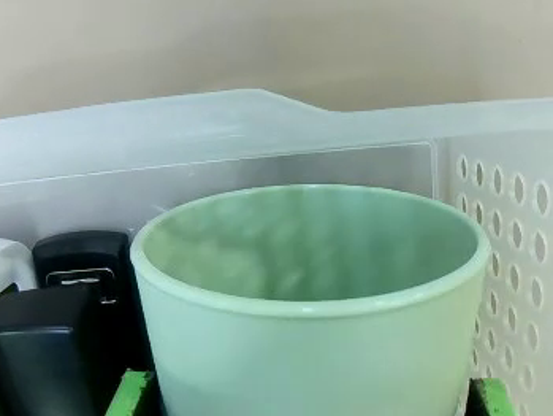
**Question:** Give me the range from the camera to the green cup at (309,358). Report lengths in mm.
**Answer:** 91 mm

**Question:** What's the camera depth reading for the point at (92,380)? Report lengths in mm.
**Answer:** 133 mm

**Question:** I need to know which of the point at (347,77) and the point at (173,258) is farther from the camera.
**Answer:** The point at (347,77)

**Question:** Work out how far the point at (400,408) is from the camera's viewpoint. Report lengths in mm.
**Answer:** 98 mm

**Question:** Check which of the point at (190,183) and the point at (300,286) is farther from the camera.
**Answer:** The point at (190,183)

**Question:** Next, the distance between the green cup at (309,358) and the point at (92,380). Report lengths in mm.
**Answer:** 69 mm

